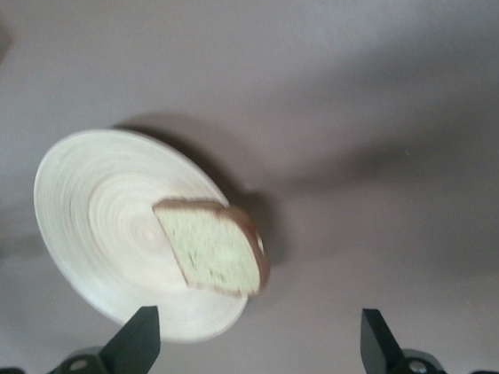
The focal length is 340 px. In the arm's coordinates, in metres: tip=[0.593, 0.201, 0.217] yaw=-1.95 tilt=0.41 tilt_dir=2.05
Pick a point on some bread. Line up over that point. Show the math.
Bread: pixel (214, 238)
Where the gripper would land: (331, 166)
Offset right in the image ≈ -0.116 m
Offset up in the image ≈ -0.076 m
Image right, in the arm's axes = (cos(yaw), sin(yaw)) = (cos(-1.95), sin(-1.95)) = (-0.370, -0.929)
Image up, in the arm's axes = (-sin(yaw), cos(yaw)) = (0.929, -0.370)
Move = offset right × image right + offset up × image up = -0.116 × (-0.370, -0.929) + (-0.076) × (0.929, -0.370) = (-0.028, 0.136) m
New position = tip + move = (0.593, 0.201) + (-0.028, 0.136) = (0.565, 0.337) m
Length of the move = √((-0.028)² + 0.136²) = 0.139 m
Lined up already (within 0.02 m)? 0.139 ≥ 0.02, so no
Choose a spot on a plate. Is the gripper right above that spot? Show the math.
Plate: pixel (101, 179)
Where the gripper would land: (331, 166)
Offset right in the image ≈ -0.279 m
Offset up in the image ≈ -0.035 m
Image right, in the arm's axes = (cos(yaw), sin(yaw)) = (cos(-1.95), sin(-1.95)) = (-0.370, -0.929)
Image up, in the arm's axes = (-sin(yaw), cos(yaw)) = (0.929, -0.370)
Move = offset right × image right + offset up × image up = -0.279 × (-0.370, -0.929) + (-0.035) × (0.929, -0.370) = (0.071, 0.272) m
New position = tip + move = (0.593, 0.201) + (0.071, 0.272) = (0.664, 0.473) m
Length of the move = √(0.071² + 0.272²) = 0.281 m
Lined up (within 0.02 m)? 0.281 ≥ 0.02, so no
